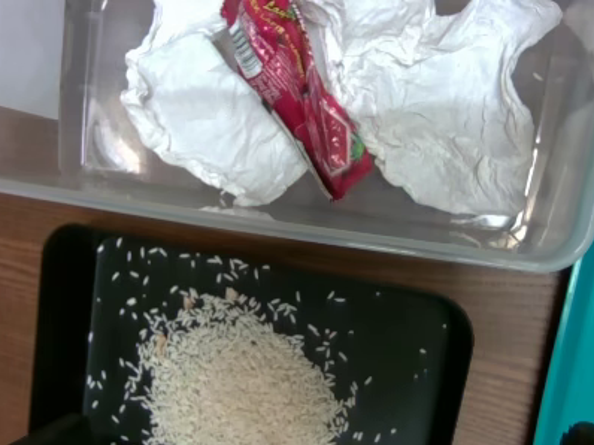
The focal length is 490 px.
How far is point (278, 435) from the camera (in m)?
0.326
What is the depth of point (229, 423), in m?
0.332
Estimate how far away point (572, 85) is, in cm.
26.2
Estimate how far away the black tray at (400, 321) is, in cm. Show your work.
Physical span ≈ 27.6 cm
Opposite edges: (36, 362), (451, 443)
Span in the image = √((451 - 36)² + (443 - 362)²) = 423 px
Distance = focal length × physical span / span in the image = 490 × 27.6 / 423 = 32.0 cm
